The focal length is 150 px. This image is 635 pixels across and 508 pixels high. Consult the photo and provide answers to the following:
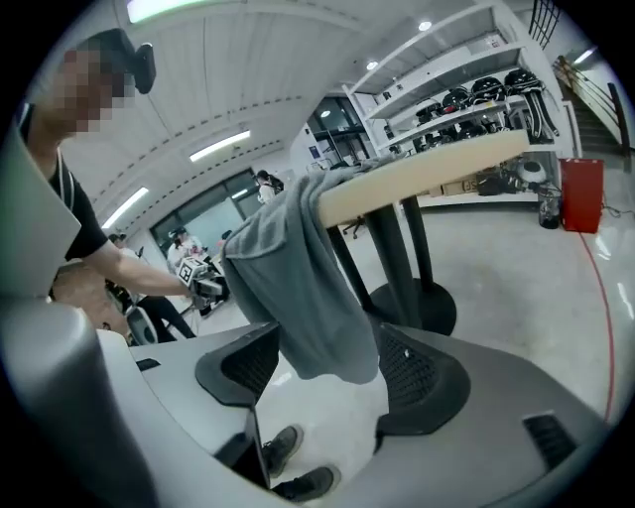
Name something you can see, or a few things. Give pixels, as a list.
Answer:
- dress (299,289)

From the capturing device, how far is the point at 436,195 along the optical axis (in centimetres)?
119.2
